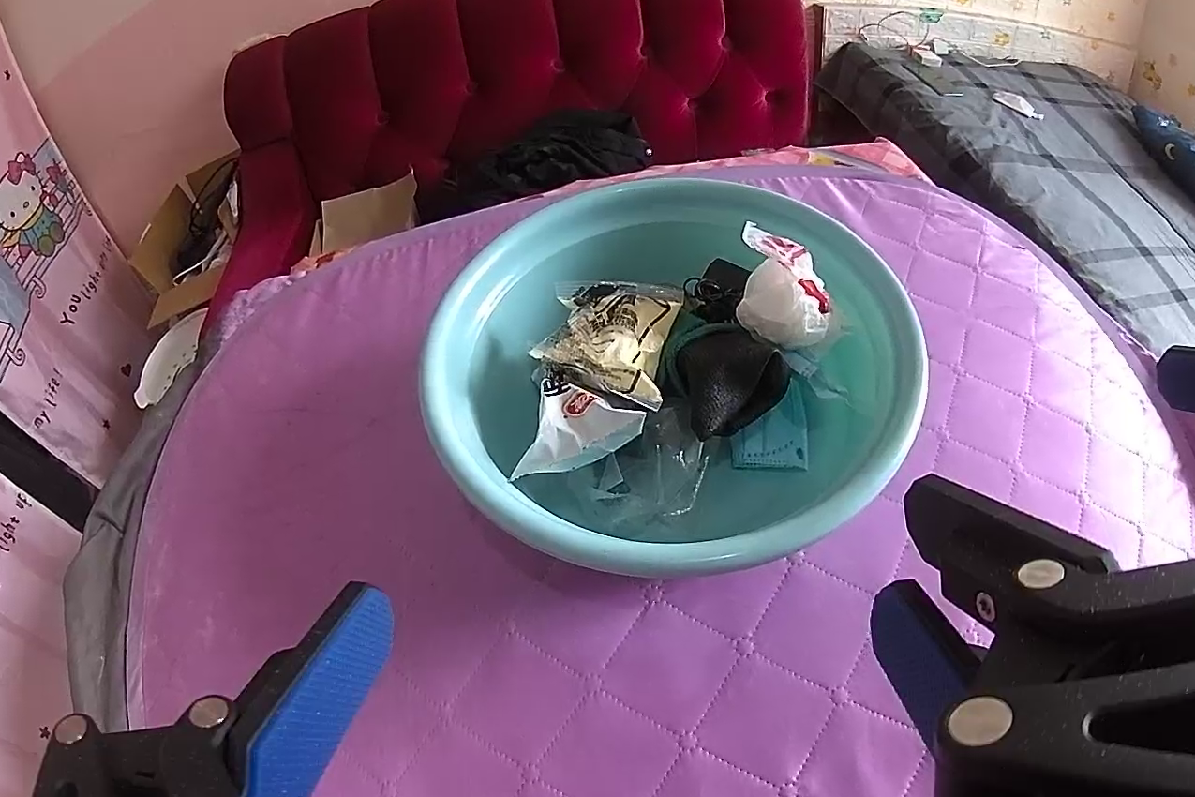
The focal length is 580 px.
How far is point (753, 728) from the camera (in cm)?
26.5
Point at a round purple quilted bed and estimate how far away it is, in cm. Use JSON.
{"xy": [544, 756], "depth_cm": 26.4}
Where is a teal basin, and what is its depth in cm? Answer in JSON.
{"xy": [469, 447], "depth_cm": 26.8}
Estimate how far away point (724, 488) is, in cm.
33.9
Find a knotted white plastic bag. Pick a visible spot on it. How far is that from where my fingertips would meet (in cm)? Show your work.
Where the fingertips would meet: pixel (625, 571), depth: about 13.1 cm
Knotted white plastic bag: pixel (783, 303), depth: about 30.2 cm
Ahead = object depth - fingertip depth = 30.2 - 13.1 = 17.1 cm
Right of the fingertips: about 8.5 cm
Down from the fingertips: about -9.9 cm
Straight-line distance = sqrt(ahead^2 + right^2 + down^2) = sqrt(17.1^2 + 8.5^2 + (-9.9)^2) = 21.5 cm
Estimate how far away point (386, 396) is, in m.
0.40
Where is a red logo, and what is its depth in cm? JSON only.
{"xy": [580, 405], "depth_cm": 28.3}
